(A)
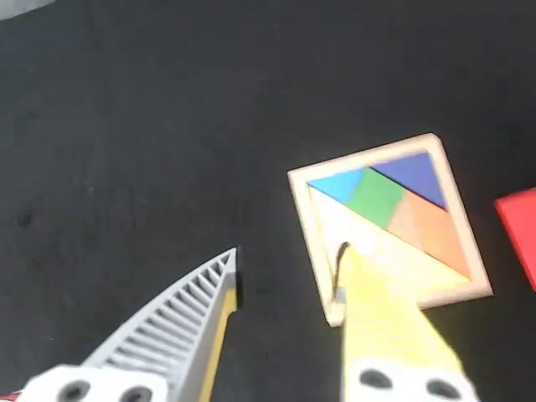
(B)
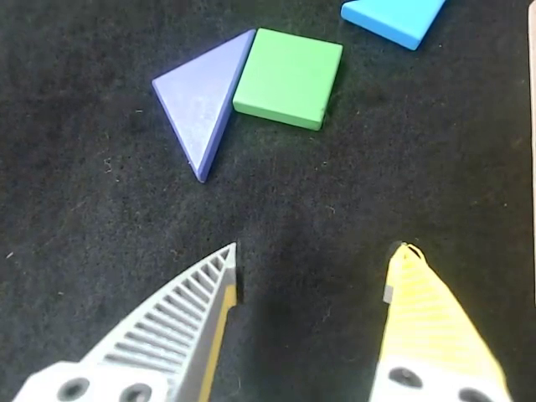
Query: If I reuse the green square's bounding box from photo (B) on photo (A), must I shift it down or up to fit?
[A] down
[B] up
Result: [A]
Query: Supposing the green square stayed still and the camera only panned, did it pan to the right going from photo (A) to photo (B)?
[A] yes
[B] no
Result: [A]
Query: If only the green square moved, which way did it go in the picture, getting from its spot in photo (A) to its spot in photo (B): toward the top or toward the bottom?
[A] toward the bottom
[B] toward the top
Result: [B]
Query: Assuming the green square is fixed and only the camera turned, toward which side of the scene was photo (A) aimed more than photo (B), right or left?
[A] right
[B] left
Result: [B]
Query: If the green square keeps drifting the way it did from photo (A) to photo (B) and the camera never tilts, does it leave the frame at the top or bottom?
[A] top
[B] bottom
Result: [A]
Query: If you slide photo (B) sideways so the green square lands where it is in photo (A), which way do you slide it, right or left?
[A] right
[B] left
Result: [A]
